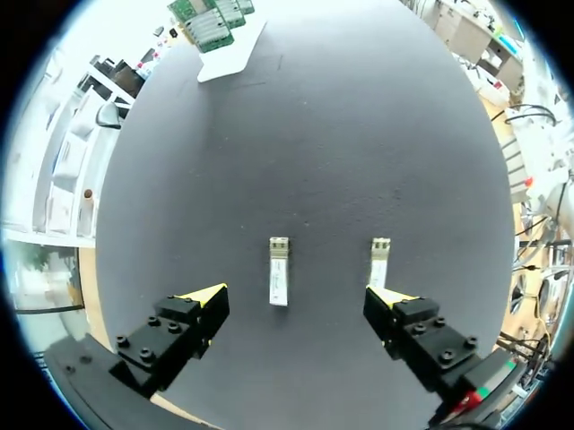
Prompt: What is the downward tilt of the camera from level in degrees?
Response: 76

